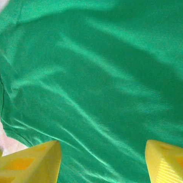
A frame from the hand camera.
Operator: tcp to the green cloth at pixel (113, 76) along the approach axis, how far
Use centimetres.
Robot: 6.2 centimetres
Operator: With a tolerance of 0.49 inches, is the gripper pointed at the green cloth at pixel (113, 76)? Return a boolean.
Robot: false
